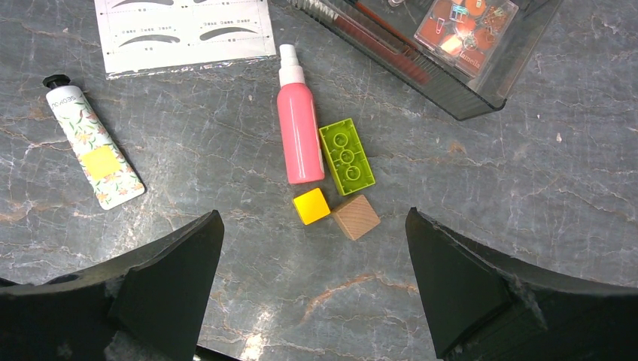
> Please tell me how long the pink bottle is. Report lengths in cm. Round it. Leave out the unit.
12
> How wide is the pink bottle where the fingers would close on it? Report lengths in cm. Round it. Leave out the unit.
3
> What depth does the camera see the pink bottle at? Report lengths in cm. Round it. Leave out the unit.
28
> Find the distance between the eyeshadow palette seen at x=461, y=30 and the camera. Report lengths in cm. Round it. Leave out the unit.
27
